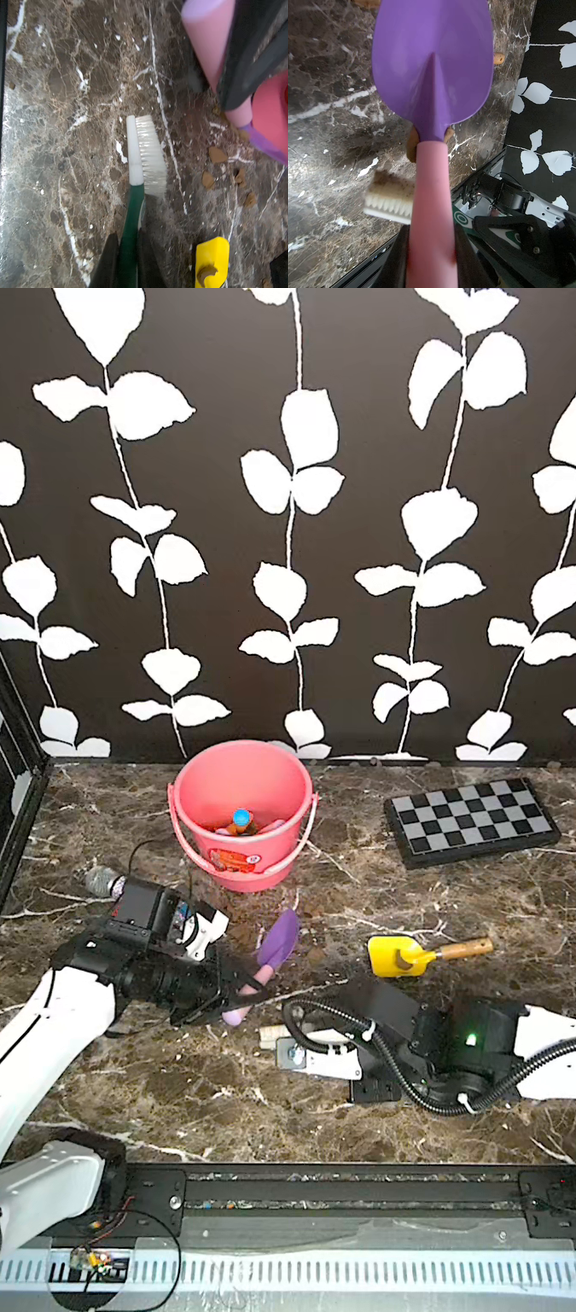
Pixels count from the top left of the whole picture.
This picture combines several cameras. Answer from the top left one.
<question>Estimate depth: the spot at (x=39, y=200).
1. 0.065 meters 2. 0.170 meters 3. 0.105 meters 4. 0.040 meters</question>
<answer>2. 0.170 meters</answer>
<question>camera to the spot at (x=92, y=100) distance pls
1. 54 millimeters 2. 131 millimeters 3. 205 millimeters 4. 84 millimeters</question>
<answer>3. 205 millimeters</answer>
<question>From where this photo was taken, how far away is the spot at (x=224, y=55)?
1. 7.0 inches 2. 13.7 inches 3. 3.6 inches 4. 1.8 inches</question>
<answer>3. 3.6 inches</answer>
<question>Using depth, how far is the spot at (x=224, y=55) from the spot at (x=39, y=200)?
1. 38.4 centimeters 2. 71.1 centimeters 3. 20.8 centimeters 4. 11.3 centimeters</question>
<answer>3. 20.8 centimeters</answer>
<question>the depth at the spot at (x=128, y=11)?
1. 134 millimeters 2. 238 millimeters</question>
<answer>2. 238 millimeters</answer>
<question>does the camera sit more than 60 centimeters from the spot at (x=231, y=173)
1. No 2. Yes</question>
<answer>1. No</answer>
